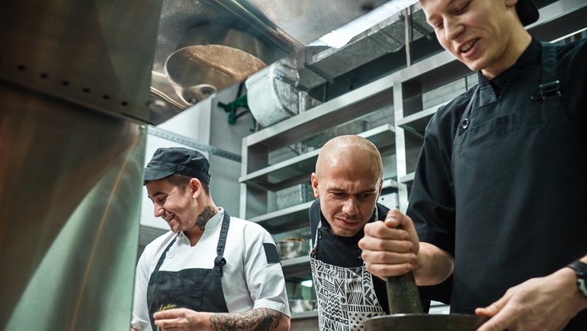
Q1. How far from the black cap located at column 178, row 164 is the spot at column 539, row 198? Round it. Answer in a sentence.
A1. As the crow flies, the spot at column 539, row 198 to the black cap located at column 178, row 164 is 170 centimeters.

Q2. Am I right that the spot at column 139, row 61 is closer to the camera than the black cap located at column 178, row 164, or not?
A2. Yes

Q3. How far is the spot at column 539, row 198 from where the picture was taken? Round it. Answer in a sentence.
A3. The distance between the lens and the spot at column 539, row 198 is 181 centimeters.

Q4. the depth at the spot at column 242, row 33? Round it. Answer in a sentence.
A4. From the viewpoint of this photo, the spot at column 242, row 33 is 204 centimeters away.

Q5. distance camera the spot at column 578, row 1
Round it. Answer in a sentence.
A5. Along the camera's viewing axis, the spot at column 578, row 1 is 367 centimeters out.

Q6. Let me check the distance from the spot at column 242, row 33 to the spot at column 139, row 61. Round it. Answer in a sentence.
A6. In the real scene, the spot at column 242, row 33 and the spot at column 139, row 61 are separated by 25 centimeters, point to point.

